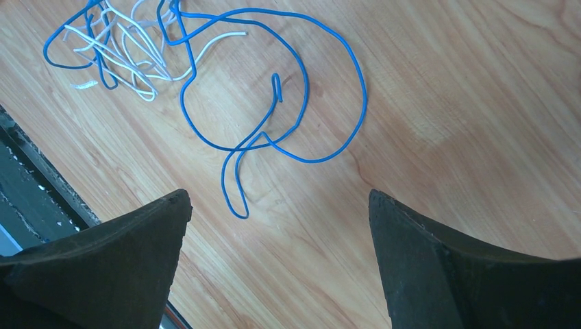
Of the spot at pixel (137, 134) and the spot at pixel (64, 247), the one farther from the camera is the spot at pixel (137, 134).
The range from the camera to the spot at pixel (110, 313) is eighty-five millimetres.
Relative to the spot at pixel (167, 215), the spot at pixel (70, 42) is further back by one hundred eleven millimetres.
Measured point to point, the spot at pixel (64, 247) and the spot at pixel (137, 134) are one hundred eighty-three millimetres apart.
The real-world distance between the spot at pixel (70, 42) and the spot at pixel (110, 313) is approximately two hundred thirty-nine millimetres.
From where the picture was taken, the spot at pixel (181, 139) is about two hundred twenty-six millimetres away.
The actual distance between the spot at pixel (167, 215) and the spot at pixel (181, 139) is close to one hundred fifteen millimetres.
Along the camera's viewing axis, the spot at pixel (31, 29) is two hundred forty-five millimetres out.
